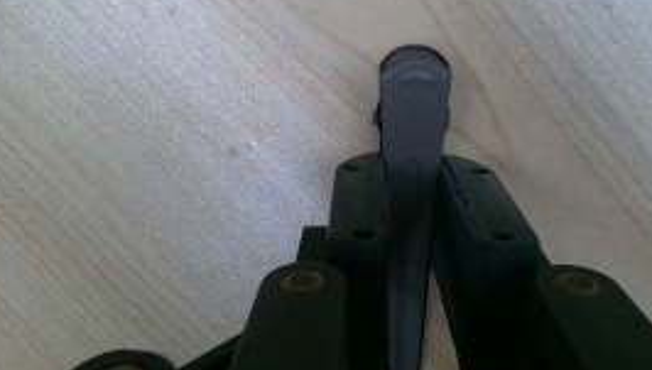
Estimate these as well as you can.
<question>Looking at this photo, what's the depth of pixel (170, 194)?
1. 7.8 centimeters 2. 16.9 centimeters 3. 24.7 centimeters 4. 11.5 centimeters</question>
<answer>4.</answer>
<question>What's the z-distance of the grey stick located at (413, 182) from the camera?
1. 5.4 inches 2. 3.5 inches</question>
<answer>2.</answer>
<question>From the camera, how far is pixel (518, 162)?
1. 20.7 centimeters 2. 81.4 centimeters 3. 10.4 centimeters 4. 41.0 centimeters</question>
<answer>3.</answer>
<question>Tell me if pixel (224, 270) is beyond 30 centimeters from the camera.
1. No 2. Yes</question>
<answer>1.</answer>
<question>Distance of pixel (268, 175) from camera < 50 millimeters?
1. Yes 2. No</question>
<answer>2.</answer>
